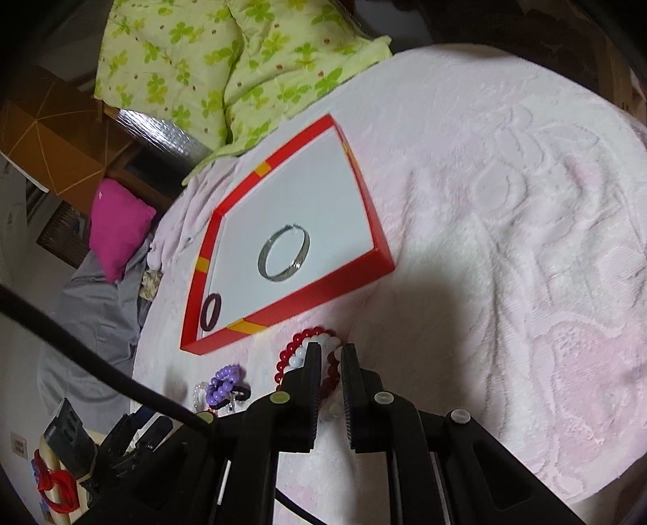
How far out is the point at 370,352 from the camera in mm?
154

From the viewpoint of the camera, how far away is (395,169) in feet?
0.706

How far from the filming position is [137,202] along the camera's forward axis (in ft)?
2.364

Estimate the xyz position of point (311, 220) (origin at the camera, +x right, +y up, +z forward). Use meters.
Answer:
(-0.017, 0.064, 0.243)

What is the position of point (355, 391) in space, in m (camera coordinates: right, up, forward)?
(0.010, -0.039, 0.085)

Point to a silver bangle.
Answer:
(284, 253)

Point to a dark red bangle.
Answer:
(211,312)

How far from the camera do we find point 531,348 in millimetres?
96

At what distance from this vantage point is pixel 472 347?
117 millimetres

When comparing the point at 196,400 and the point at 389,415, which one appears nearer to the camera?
the point at 389,415

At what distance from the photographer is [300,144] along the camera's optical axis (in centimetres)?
32.6

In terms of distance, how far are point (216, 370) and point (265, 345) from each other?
0.095m

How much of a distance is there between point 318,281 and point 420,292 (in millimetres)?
68

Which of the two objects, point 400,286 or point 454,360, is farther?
point 400,286

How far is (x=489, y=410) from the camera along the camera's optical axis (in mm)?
97

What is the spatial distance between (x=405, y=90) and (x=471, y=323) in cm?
34.5

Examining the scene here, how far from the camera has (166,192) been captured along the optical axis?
0.897 m

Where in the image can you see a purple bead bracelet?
(225, 382)

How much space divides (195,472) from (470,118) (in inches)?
12.31

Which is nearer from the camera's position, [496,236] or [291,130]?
[496,236]

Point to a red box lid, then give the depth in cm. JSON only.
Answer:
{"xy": [307, 299], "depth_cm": 18.5}
